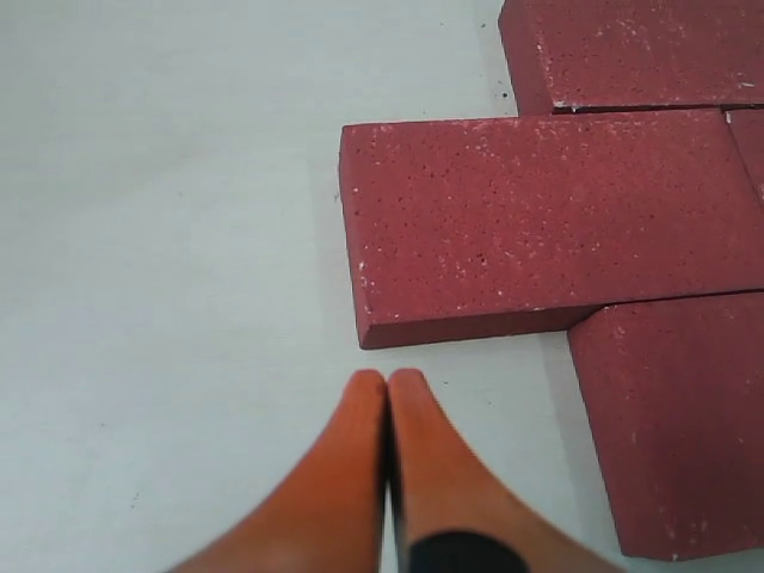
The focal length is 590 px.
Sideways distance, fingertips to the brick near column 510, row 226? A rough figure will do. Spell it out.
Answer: sixty-nine millimetres right
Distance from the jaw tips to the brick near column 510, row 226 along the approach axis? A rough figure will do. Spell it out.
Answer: two hundred six millimetres
